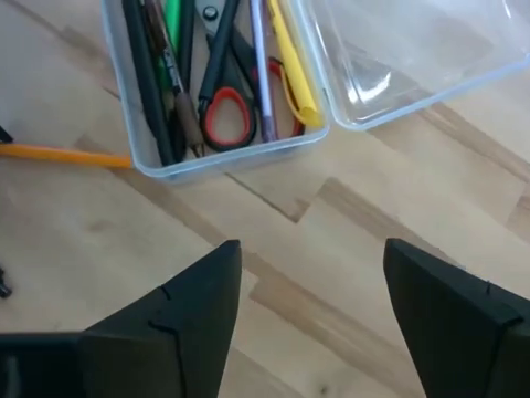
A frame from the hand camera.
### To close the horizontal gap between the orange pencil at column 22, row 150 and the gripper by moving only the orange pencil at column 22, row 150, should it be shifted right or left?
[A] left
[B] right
B

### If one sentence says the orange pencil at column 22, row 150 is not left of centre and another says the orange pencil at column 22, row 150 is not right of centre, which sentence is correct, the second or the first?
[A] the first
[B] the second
B

